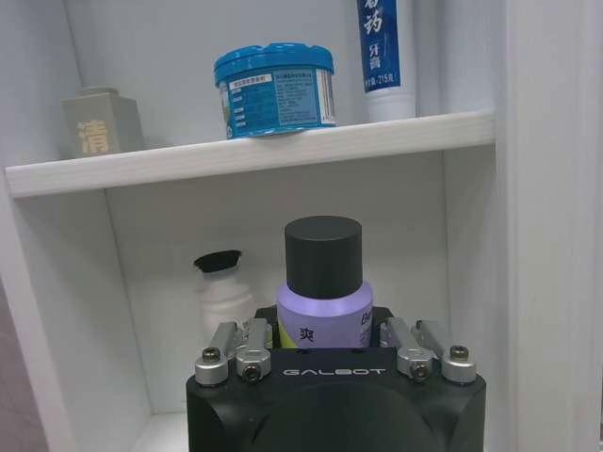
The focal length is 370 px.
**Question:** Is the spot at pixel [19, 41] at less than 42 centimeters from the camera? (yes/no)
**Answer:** yes

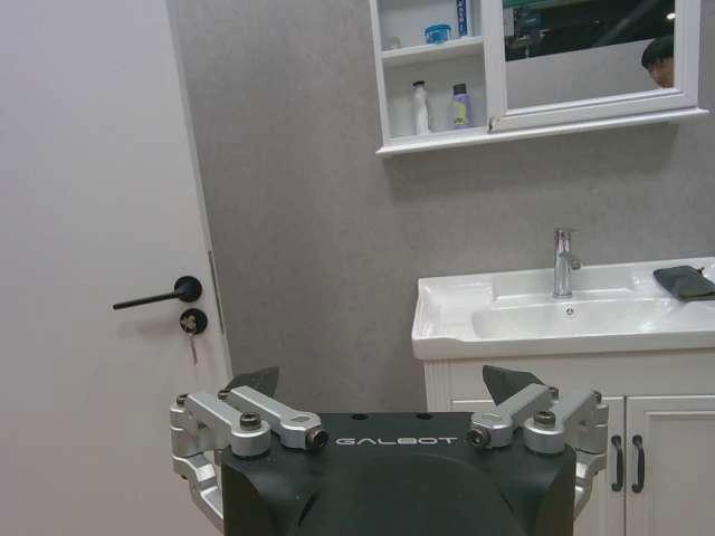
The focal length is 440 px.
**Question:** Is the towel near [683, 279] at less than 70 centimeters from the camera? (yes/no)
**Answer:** no

